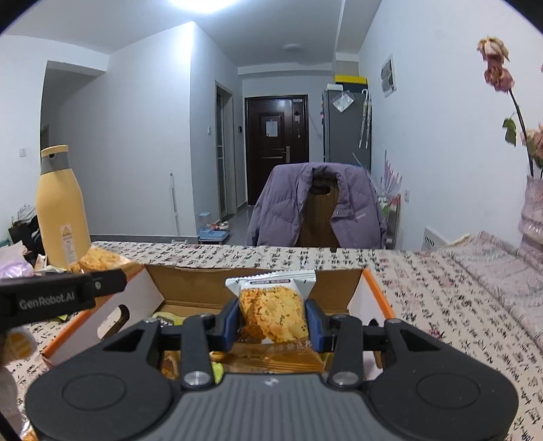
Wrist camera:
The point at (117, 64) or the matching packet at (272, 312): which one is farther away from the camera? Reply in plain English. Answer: The point at (117, 64).
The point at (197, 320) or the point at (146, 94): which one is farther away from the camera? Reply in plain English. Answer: The point at (146, 94).
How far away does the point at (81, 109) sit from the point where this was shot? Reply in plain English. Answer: Roughly 2.40 m from the viewpoint.
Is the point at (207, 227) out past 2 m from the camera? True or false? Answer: True
